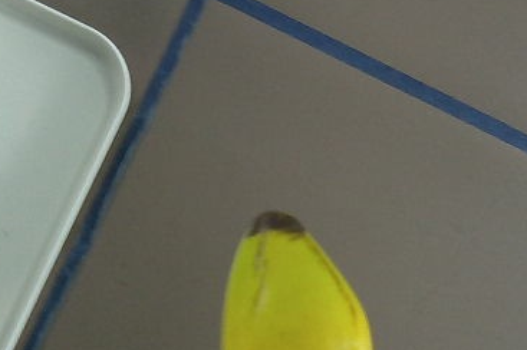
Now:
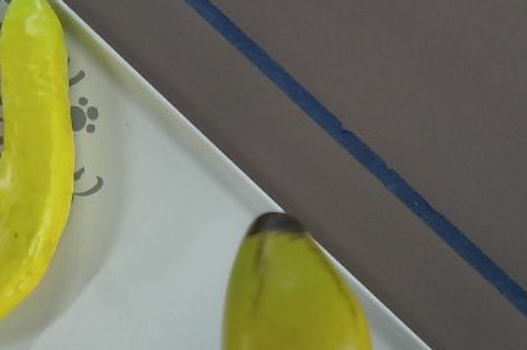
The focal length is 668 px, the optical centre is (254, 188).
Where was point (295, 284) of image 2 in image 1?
moved
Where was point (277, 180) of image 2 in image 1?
out of view
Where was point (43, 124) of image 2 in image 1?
out of view
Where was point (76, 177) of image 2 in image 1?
out of view
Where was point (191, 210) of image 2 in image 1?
out of view
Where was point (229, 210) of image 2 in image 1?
out of view
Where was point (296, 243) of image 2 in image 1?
moved
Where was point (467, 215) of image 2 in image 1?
out of view
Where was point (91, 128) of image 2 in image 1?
out of view
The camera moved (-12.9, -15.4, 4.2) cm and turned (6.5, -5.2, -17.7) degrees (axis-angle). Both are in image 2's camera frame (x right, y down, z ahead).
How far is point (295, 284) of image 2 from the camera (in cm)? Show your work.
In image 1: it moved, so can't triangulate
Depth by eye: about 14.0 cm
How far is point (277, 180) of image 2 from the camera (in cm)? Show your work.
In image 1: out of view, so can't triangulate
Depth by eye: about 36.5 cm
